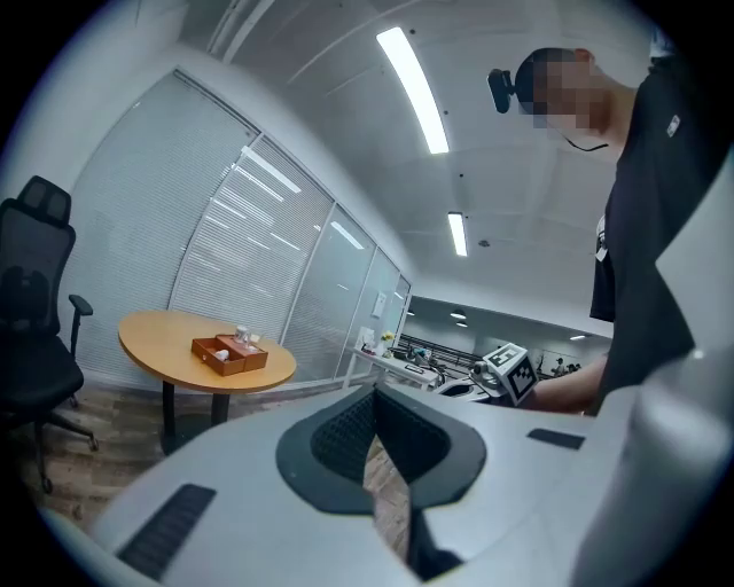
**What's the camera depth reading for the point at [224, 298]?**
roughly 1.20 m

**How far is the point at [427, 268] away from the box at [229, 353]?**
roughly 4.49 m

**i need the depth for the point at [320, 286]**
roughly 2.06 m

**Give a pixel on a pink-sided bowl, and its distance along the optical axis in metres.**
I don't see any pink-sided bowl in this image.

